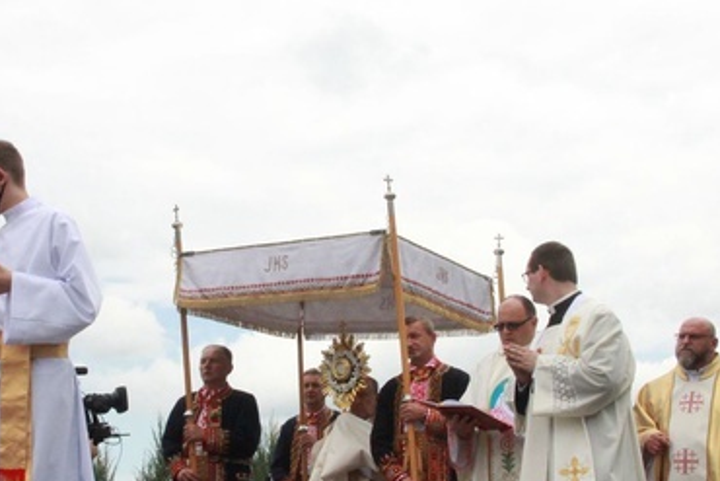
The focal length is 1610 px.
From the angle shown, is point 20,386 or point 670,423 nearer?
point 20,386

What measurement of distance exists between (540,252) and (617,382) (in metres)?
0.83

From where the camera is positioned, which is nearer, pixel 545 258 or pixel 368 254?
pixel 545 258

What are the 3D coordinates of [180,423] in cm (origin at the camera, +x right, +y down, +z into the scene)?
(-130, 132, 1157)

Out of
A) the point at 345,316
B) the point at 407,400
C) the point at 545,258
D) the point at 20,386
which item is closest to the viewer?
the point at 20,386

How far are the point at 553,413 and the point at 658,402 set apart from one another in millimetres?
2145

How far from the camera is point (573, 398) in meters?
7.61

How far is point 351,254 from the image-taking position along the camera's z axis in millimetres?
11088

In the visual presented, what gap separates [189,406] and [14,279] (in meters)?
5.00

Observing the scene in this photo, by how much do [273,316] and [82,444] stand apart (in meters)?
5.84

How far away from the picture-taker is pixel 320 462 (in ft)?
35.9

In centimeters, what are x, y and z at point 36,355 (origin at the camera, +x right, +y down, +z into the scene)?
(-139, 49, 687)

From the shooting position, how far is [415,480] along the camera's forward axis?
33.7 ft

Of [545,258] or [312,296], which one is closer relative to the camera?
[545,258]

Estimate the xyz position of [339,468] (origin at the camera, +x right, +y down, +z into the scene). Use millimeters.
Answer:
(-137, 1530, 10794)

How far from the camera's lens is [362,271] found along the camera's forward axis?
434 inches

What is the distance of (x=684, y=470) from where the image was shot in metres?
9.25

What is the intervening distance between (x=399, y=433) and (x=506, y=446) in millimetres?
1298

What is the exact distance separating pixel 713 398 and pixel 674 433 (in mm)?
300

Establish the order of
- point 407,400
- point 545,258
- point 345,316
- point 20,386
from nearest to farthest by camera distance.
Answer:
point 20,386
point 545,258
point 407,400
point 345,316

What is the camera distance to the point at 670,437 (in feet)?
30.8

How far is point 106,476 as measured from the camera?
15.7 meters

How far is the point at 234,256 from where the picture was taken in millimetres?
11635
